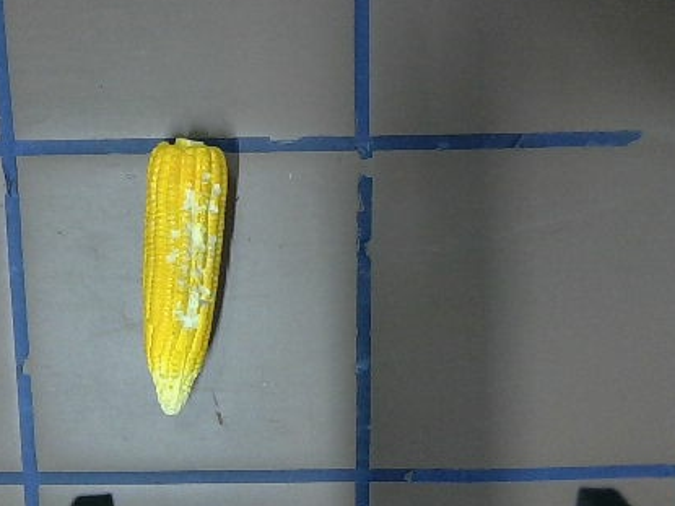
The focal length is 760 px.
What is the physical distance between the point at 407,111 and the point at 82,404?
0.991ft

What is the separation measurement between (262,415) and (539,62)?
30.2 centimetres

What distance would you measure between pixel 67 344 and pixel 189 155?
0.552 ft

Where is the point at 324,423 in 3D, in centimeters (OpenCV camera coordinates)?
(-1.0, 12.1, 54.1)

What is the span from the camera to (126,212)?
50.2 cm

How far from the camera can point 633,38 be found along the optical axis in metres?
0.49

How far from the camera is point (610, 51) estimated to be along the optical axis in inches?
19.54

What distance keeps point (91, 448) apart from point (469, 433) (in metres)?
0.27

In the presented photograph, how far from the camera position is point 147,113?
0.49 m

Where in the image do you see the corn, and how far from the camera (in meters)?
(186, 269), 0.468 meters

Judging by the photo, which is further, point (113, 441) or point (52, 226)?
point (113, 441)

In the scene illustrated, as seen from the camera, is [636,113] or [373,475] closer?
[636,113]

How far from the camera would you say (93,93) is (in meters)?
0.48

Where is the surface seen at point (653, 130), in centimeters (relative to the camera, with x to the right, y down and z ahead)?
(20.6, -8.0, 51.0)

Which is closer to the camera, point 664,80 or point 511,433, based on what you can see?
point 664,80

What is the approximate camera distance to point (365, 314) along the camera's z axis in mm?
526

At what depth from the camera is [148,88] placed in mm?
485

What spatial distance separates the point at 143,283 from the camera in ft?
1.58
